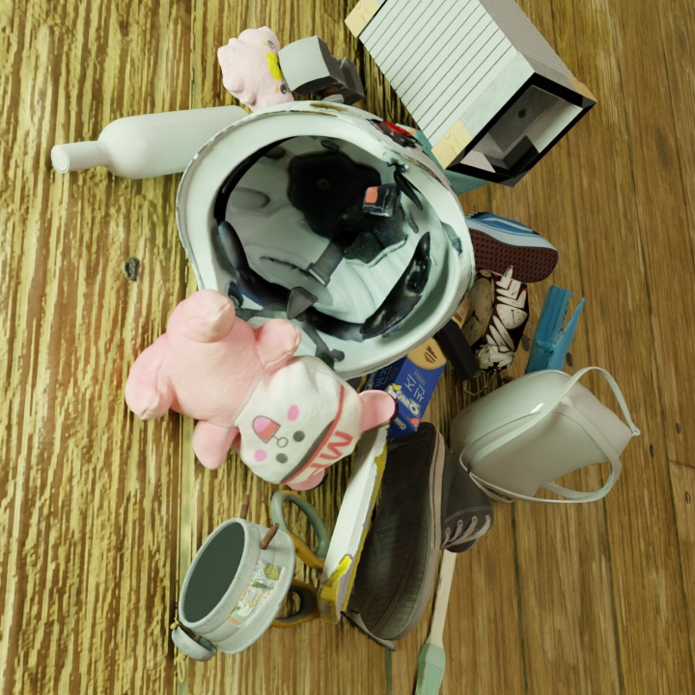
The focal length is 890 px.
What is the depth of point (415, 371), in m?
0.959
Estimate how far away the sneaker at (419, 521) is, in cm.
90.3
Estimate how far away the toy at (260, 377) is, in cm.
75.7
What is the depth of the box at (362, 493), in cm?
82.6
